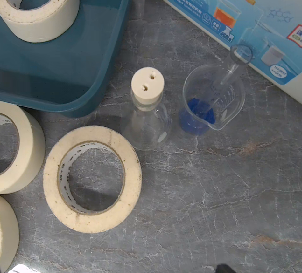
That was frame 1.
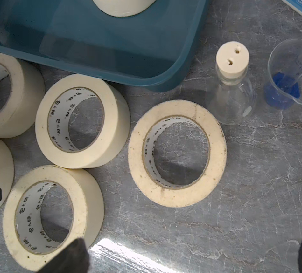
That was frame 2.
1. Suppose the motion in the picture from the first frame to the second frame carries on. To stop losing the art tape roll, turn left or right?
right
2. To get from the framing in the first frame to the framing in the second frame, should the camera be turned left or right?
left
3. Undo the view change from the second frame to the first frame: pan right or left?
left
